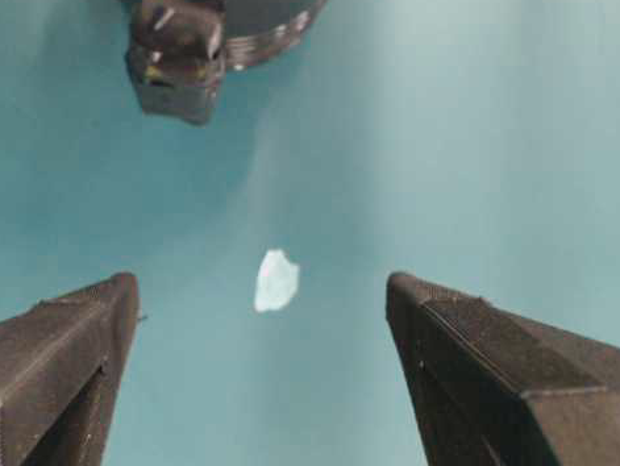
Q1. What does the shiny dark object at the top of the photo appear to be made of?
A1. Glossy plastic or metal

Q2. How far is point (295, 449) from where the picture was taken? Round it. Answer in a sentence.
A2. Its depth is about 0.24m.

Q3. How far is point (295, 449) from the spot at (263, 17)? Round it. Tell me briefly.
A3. About 0.12m, straight-line.

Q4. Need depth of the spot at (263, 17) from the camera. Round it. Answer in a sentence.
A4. I'd say 0.22m.

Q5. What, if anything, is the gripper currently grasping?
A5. Nothing

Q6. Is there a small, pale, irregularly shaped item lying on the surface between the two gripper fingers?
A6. Yes, a small pale item lies between the fingers.

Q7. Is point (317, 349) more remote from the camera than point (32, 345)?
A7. yes

